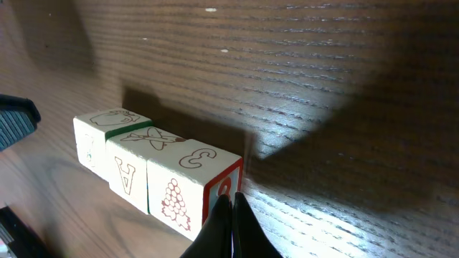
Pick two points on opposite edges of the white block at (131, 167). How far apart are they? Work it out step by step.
Real size ≈ 3.8 cm
Endpoints: (118, 194), (153, 126)
Size in pixels = √((153 − 118)² + (194 − 126)²) = 76 px
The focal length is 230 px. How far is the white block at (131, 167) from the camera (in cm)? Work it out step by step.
Depth = focal length × real size / size in pixels = 230 × 3.8 / 76 = 11.5 cm
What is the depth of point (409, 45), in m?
0.065
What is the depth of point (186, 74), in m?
0.111
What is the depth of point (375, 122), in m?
0.074
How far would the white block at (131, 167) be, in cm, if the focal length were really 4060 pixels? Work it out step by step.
Depth = focal length × real size / size in pixels = 4060 × 3.8 / 76 = 203.0 cm
